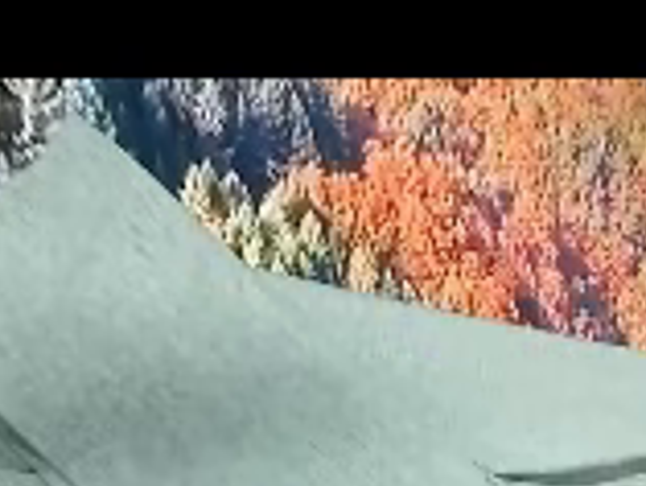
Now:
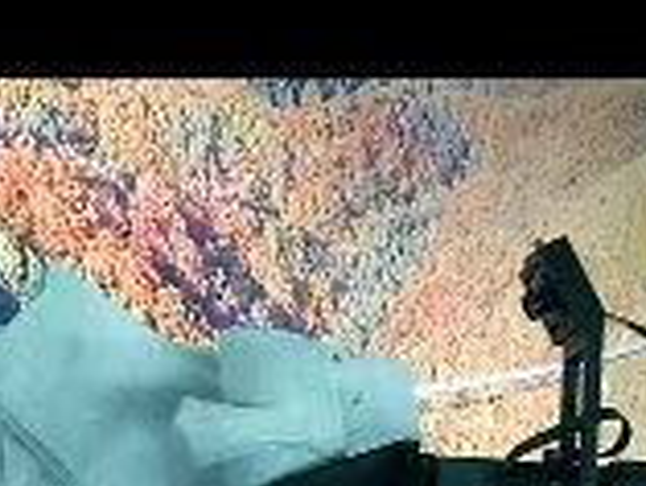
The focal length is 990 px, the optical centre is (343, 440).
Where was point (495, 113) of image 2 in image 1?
out of view
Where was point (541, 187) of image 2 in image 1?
out of view
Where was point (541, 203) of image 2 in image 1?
out of view
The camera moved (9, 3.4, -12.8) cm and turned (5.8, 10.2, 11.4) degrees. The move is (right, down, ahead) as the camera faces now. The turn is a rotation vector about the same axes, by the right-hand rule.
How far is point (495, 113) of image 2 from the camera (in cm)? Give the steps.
Same point in image 1: out of view, so can't triangulate
Estimated depth ≈ 83.8 cm
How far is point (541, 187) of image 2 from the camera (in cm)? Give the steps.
Same point in image 1: out of view, so can't triangulate
Estimated depth ≈ 86.9 cm
